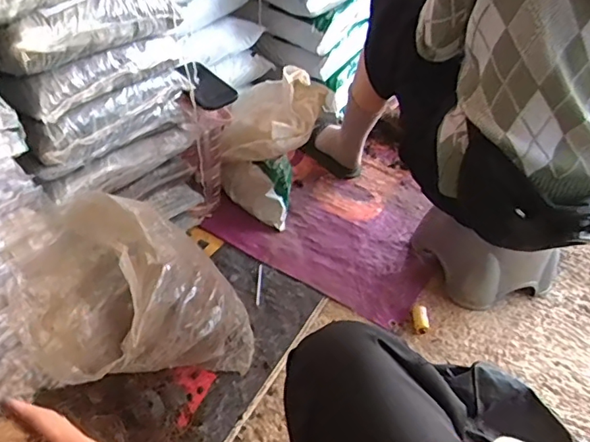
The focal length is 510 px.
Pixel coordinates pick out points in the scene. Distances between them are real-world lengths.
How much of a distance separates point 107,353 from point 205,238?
34.9 cm

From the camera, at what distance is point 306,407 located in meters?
0.459

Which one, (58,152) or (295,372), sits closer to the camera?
(295,372)

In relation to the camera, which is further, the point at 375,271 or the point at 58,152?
the point at 375,271

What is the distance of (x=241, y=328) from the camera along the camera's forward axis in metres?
0.881

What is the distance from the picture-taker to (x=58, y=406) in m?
0.773

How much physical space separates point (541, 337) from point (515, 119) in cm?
45.3

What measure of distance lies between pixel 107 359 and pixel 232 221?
431 millimetres

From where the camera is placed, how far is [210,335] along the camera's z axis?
82.7cm

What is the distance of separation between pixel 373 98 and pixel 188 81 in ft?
1.394

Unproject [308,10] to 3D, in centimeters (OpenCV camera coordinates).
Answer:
(3.2, -49.9, 121.2)

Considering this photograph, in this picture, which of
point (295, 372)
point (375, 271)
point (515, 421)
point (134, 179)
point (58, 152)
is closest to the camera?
point (295, 372)

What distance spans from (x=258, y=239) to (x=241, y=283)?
0.120 metres

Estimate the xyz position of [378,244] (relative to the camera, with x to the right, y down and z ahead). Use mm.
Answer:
(183, 51, 1127)

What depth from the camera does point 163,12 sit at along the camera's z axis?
2.665 feet

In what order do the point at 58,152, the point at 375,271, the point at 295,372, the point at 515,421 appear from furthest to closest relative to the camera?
the point at 375,271 > the point at 515,421 > the point at 58,152 > the point at 295,372

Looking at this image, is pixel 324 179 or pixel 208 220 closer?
pixel 208 220

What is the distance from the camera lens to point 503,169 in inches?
31.36

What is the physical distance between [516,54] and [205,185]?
2.111 ft

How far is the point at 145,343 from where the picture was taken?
0.728 m

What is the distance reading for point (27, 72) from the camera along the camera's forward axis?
2.135 feet

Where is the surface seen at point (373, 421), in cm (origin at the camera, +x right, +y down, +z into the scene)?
(6.7, 17.2, 44.0)

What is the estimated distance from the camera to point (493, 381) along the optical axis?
79.1cm
